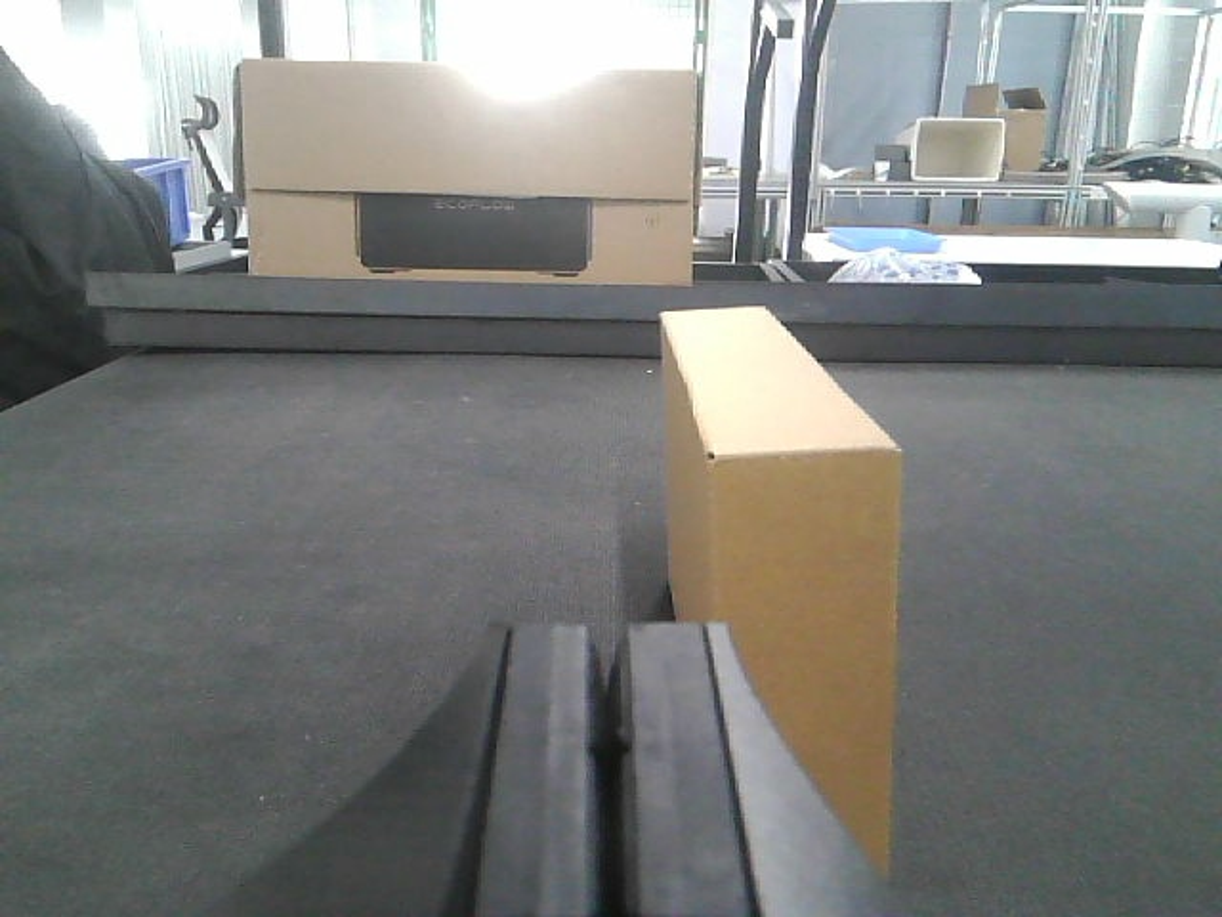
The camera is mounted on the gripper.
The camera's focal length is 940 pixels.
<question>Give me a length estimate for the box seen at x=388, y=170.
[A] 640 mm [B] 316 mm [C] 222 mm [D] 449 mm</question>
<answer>[D] 449 mm</answer>
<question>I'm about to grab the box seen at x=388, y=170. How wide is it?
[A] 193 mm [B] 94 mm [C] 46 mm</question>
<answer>[A] 193 mm</answer>
